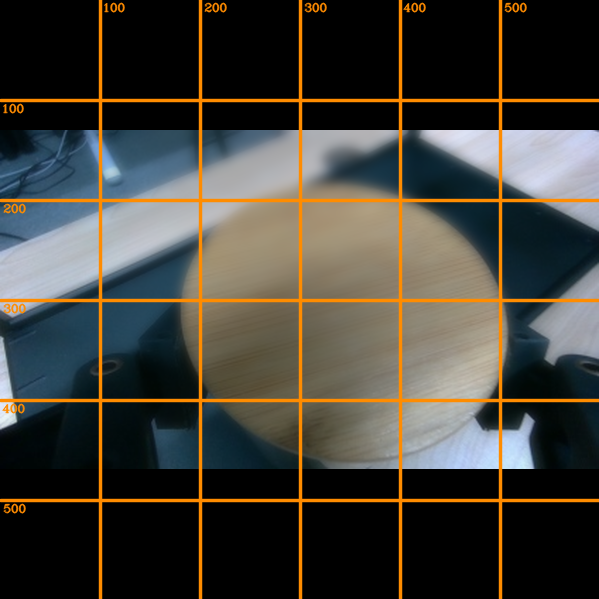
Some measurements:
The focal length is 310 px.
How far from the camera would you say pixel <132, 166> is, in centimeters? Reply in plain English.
The camera's distance to pixel <132, 166> comes out to 166.3 cm.
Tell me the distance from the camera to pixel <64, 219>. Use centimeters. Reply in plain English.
From where the picture was taken, pixel <64, 219> is about 140.3 cm away.
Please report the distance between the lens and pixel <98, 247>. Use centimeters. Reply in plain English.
The range from the camera to pixel <98, 247> is 28.3 cm.
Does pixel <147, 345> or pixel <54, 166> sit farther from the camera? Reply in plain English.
Measured from the camera, the farther of pixel <147, 345> and pixel <54, 166> is pixel <54, 166>.
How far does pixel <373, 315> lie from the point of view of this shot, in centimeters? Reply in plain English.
Pixel <373, 315> sits 7.4 cm from the camera.
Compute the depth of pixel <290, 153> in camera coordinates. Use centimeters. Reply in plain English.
The distance between the lens and pixel <290, 153> is 37.0 cm.
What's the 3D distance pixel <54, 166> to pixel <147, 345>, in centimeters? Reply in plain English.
In the real scene, pixel <54, 166> and pixel <147, 345> are separated by 222.7 cm, point to point.
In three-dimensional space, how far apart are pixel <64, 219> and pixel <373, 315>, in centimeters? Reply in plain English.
Pixel <64, 219> and pixel <373, 315> are 176.8 cm apart.
